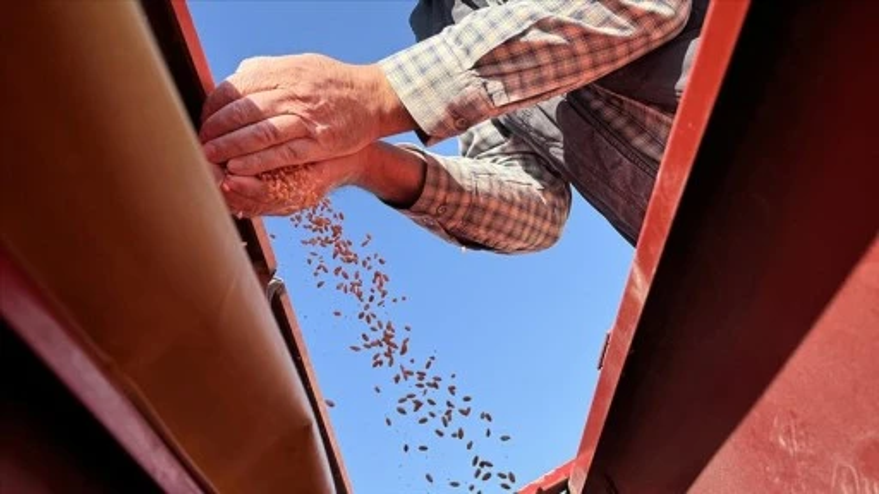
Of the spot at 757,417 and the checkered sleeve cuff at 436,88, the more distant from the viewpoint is the checkered sleeve cuff at 436,88.
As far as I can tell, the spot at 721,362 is 797 millimeters from the camera.
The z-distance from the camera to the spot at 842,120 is 687 millimeters.
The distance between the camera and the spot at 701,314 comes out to 801 millimeters.
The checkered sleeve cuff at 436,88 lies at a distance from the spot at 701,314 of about 350 millimeters.
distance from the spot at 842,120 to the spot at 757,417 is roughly 219 millimeters
